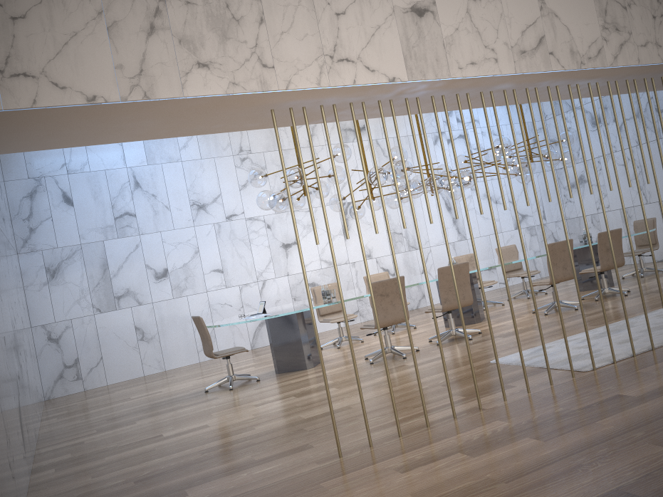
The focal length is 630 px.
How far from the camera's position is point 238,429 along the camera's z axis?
5784 mm

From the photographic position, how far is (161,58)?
3.86 metres

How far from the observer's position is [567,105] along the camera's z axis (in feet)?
48.6

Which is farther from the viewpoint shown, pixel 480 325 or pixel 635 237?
pixel 635 237

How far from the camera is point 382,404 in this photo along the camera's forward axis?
563 centimetres

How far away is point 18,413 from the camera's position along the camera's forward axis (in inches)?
217

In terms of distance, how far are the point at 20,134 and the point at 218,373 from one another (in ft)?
20.7

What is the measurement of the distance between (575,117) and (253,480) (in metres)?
4.00

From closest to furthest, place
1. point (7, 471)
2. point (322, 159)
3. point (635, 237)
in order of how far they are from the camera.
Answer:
point (7, 471), point (635, 237), point (322, 159)

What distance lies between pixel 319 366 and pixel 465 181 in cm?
350

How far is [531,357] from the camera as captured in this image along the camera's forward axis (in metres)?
6.26

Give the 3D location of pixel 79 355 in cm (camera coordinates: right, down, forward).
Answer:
(-432, 184, 1087)

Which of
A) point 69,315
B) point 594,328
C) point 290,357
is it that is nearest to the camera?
point 594,328

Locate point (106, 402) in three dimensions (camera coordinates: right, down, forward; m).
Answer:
(-3.20, 2.20, 9.04)

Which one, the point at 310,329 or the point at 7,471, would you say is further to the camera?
the point at 310,329

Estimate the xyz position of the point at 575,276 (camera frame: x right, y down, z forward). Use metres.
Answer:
(2.06, 0.24, 5.33)

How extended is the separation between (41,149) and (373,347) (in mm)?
5810

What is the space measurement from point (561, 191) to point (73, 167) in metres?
11.0

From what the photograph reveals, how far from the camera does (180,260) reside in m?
11.7

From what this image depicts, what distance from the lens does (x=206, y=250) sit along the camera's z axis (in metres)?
11.9

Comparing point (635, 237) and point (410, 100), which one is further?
point (635, 237)

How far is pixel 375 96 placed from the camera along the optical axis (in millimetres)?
4804

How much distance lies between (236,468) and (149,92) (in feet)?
8.79
